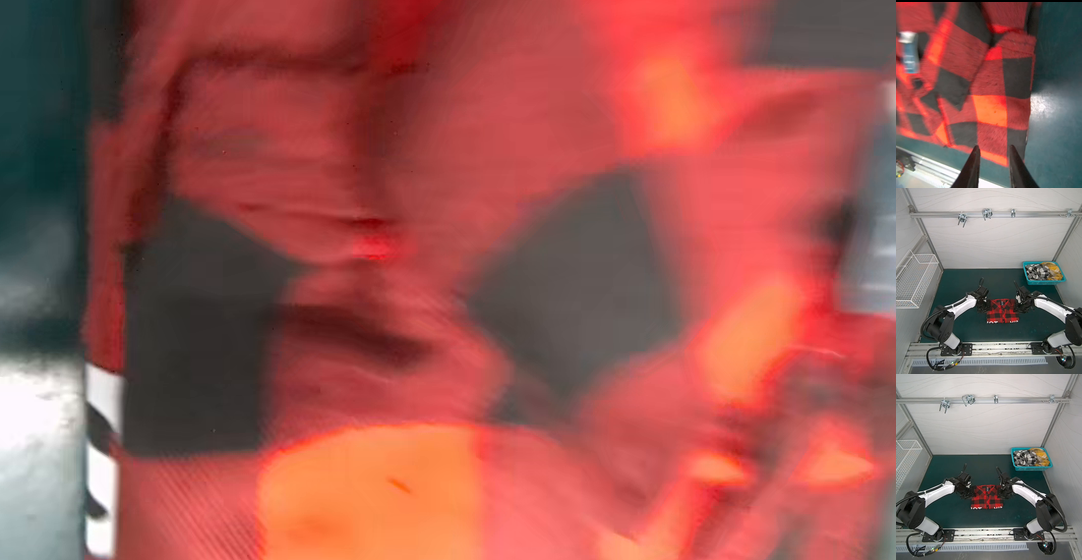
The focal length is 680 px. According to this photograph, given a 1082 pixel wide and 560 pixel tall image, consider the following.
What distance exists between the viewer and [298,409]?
0.107 m

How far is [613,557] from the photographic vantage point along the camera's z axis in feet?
0.504

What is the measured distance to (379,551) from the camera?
0.122m

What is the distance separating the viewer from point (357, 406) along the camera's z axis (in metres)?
0.112

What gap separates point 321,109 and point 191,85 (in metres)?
0.018

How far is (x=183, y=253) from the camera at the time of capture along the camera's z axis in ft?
0.303

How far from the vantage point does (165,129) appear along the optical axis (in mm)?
87

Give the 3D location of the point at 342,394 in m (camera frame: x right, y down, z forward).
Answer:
(-0.018, 0.017, 0.110)

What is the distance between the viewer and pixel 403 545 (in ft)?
0.408

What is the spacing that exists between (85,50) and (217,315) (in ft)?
0.128

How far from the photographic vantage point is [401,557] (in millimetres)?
125

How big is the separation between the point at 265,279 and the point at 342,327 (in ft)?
0.048

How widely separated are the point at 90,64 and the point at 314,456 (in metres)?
0.066

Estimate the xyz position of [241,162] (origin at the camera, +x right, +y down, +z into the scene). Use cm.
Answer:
(-2.9, -1.5, 9.2)

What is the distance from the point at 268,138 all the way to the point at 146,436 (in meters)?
0.046

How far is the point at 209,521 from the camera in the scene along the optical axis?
0.105 metres

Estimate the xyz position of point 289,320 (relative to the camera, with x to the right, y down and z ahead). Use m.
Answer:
(-0.025, 0.006, 0.102)
